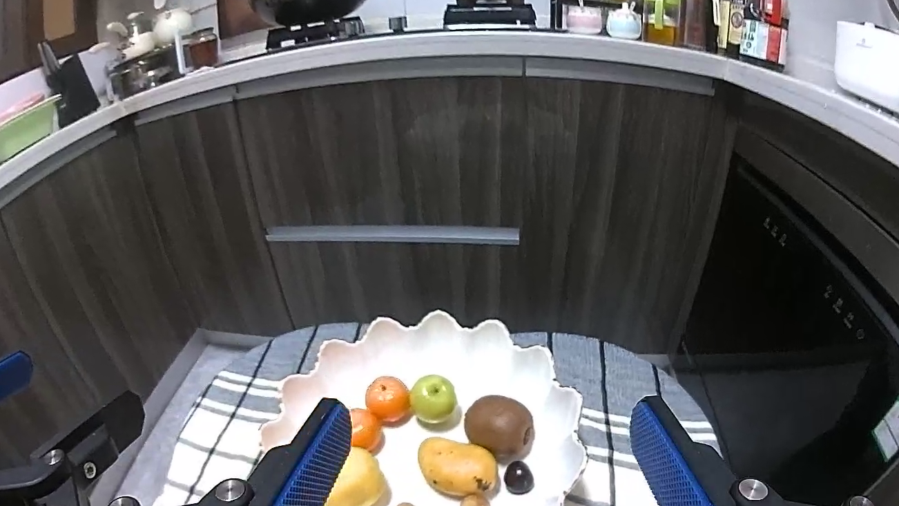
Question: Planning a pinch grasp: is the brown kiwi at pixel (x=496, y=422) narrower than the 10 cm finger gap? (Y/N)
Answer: Y

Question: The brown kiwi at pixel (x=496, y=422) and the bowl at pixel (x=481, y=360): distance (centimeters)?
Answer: They're about 9.4 cm apart.

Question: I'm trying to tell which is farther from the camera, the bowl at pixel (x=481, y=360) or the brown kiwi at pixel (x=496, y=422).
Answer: That's the bowl.

